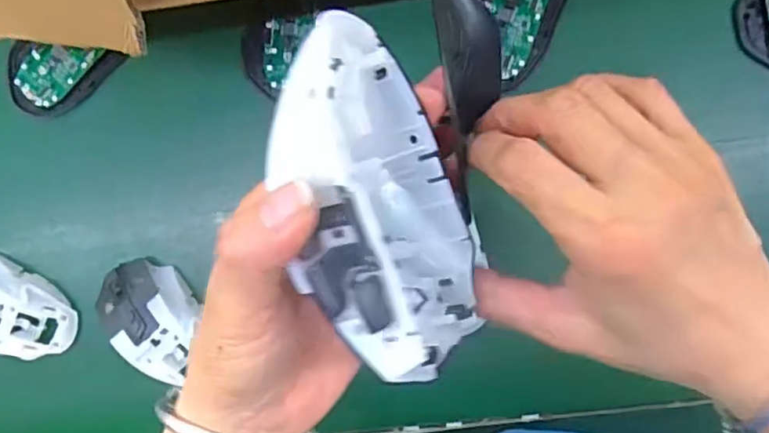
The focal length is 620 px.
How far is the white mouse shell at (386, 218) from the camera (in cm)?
20.6
